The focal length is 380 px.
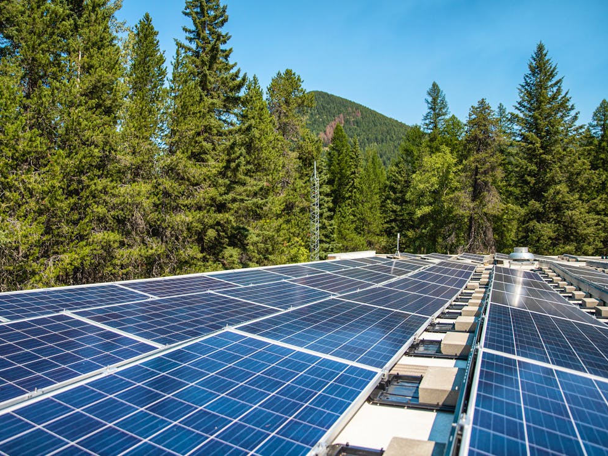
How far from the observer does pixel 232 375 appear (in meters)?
6.03

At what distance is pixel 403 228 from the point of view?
203 ft

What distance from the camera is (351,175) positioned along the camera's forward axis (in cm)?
6349

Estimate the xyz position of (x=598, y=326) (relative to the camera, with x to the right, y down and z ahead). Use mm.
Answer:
(7533, 2534, 10015)

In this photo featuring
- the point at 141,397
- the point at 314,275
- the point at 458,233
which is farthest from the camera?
the point at 458,233

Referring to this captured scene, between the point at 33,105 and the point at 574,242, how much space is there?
53083 mm

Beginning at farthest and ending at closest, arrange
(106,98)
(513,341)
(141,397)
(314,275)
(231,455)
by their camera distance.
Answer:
(106,98)
(314,275)
(513,341)
(141,397)
(231,455)

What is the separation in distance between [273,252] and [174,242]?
11.8 meters

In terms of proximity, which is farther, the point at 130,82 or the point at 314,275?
the point at 130,82

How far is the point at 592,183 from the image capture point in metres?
48.6

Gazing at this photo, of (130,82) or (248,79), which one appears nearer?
(130,82)

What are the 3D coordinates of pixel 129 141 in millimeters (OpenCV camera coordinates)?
(-11333, -5619, 24234)

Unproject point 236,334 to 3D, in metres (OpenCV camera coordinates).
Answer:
(-1.42, 2.25, 7.93)

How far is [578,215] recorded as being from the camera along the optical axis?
44030mm

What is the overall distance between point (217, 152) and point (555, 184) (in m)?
39.3

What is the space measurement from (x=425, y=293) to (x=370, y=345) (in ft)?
25.3

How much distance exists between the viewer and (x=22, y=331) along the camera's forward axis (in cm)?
730

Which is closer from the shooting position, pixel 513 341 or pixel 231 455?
pixel 231 455

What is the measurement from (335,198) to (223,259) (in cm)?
3329

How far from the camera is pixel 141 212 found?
985 inches

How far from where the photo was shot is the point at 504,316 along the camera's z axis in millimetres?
10212

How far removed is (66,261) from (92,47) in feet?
43.2

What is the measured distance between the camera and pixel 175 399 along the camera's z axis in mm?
5145
